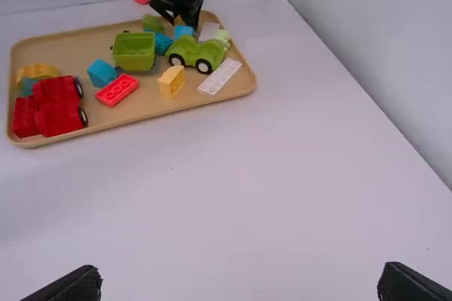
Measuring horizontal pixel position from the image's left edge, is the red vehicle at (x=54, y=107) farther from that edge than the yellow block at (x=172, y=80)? No.
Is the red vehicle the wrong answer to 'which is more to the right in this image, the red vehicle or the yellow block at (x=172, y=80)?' Yes.
